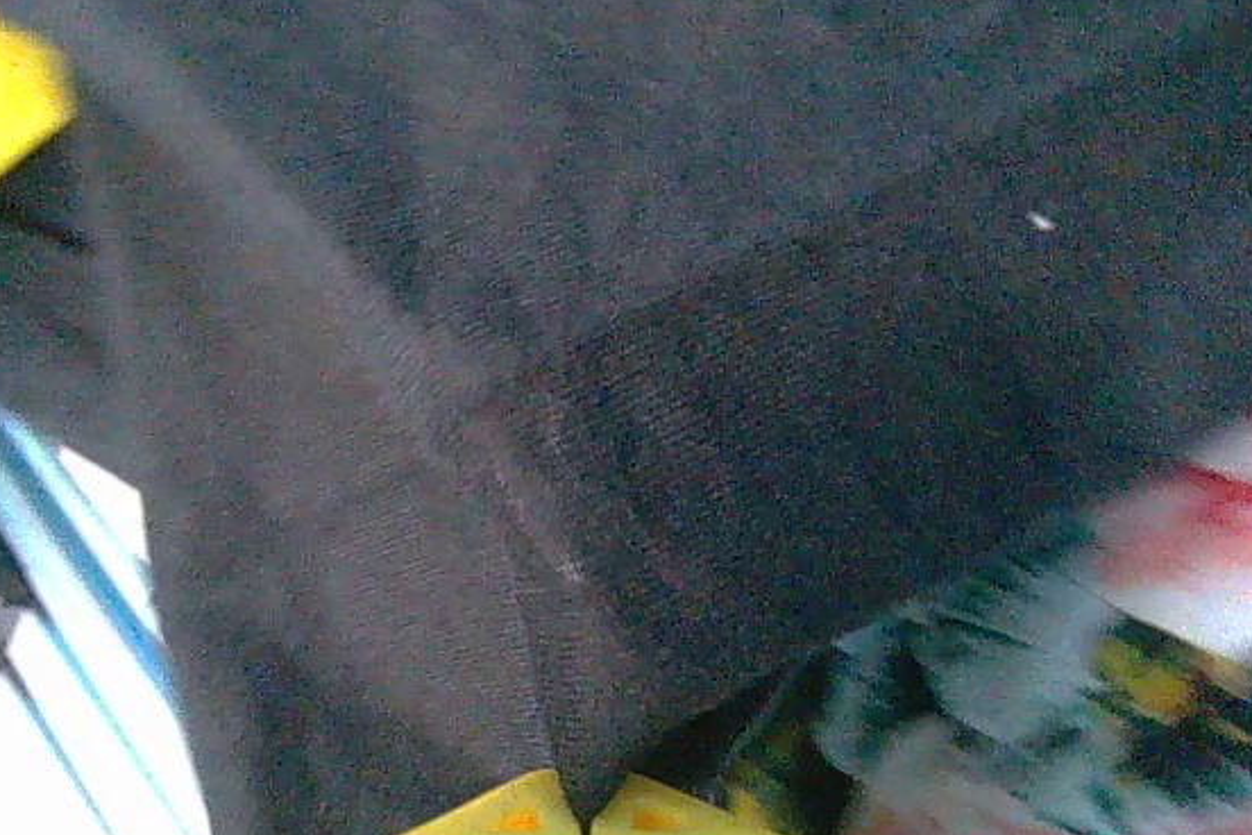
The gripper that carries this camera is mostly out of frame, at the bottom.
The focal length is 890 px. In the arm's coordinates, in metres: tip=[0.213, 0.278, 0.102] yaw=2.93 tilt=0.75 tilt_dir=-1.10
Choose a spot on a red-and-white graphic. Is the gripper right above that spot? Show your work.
Red-and-white graphic: at (1117, 686)
Spot straight below the gripper: (717, 758)
Gap right in the picture ≈ 0.049 m
Gap up in the picture ≈ 0.014 m
Picture right, in the arm's axes = (cos(yaw), sin(yaw)) = (cos(2.93), sin(2.93)) = (-0.978, 0.210)
Picture up, in the arm's axes = (-sin(yaw), cos(yaw)) = (-0.210, -0.978)
Move = gap right · picture right + gap up · picture up = 0.049 · (-0.978, 0.210) + 0.014 · (-0.210, -0.978) = (-0.051, -0.003) m
Goal = tip + move = (0.213, 0.278) + (-0.051, -0.003) = (0.162, 0.275) m
Distance to move = √((-0.051)² + (-0.003)²) = 0.051 m
Lined up (within 0.02 m)? 0.051 ≥ 0.02, so no
